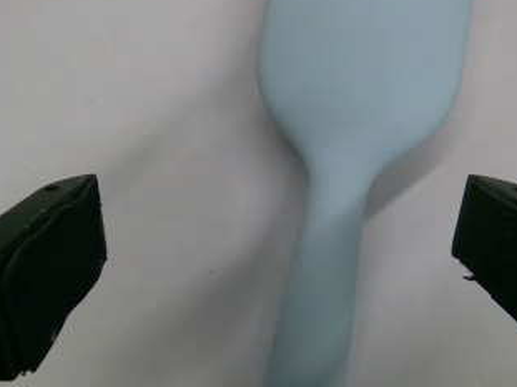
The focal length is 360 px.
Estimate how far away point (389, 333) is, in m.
0.144
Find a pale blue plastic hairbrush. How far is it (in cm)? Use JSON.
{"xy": [364, 45], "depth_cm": 12.2}
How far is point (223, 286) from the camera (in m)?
0.150
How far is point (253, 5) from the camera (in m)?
0.167
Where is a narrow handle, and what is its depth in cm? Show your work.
Position in the image: (308, 362)
Opposite edges: (289, 284), (354, 290)
Apparent size = sqrt((354 - 289)**2 + (290 - 284)**2) = 65 px
Physical size ~ 2.2 cm
Depth = focal length * physical size / apparent size = 360 * 2.2 / 65 = 12.2 cm
